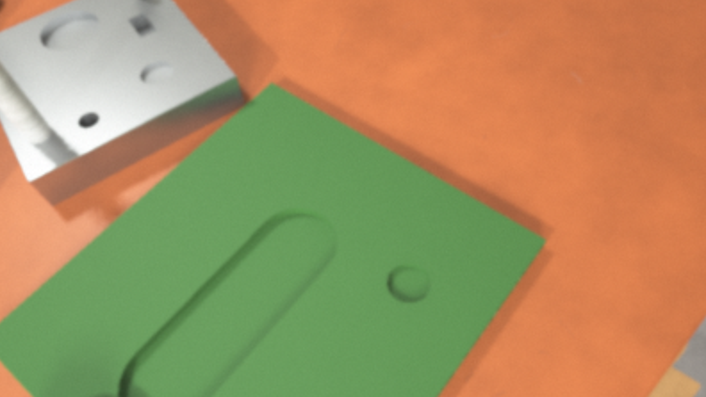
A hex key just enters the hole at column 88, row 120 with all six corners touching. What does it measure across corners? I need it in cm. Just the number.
1.3

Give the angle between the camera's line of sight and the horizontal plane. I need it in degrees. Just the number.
56

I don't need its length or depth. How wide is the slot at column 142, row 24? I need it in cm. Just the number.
1.1

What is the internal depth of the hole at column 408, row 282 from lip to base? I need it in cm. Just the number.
0.3

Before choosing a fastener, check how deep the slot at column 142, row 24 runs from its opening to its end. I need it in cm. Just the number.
0.9

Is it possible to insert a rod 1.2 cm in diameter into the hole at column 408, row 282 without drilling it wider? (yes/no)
Yes

